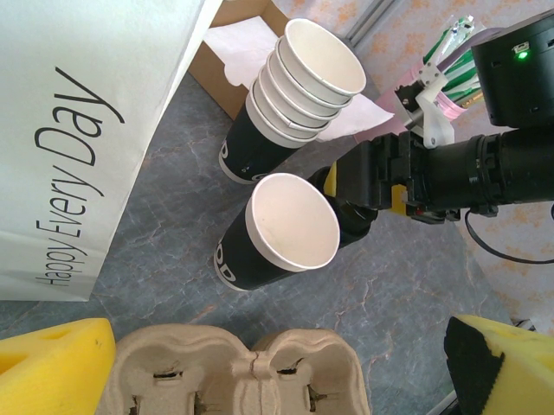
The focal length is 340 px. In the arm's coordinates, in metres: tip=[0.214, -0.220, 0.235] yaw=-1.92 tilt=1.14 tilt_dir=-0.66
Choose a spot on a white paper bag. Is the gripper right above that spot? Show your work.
White paper bag: at (93, 69)
Spot straight below the gripper: (128, 392)
Offset right in the picture ~ -0.065 m
Offset up in the picture ~ 0.059 m
Picture right, in the arm's axes = (cos(yaw), sin(yaw)) = (cos(-1.92), sin(-1.92)) = (-0.342, -0.940)
Picture up, in the arm's axes = (-sin(yaw), cos(yaw)) = (0.940, -0.342)
Move = offset right * picture right + offset up * picture up = -0.065 * (-0.342, -0.940) + 0.059 * (0.940, -0.342) = (0.078, 0.041) m
Goal = tip + move = (0.214, -0.220) + (0.078, 0.041) = (0.292, -0.179) m
Length of the move = sqrt(0.078**2 + 0.041**2) = 0.088 m
Lined up (within 0.02 m)? 0.088 >= 0.02, so no
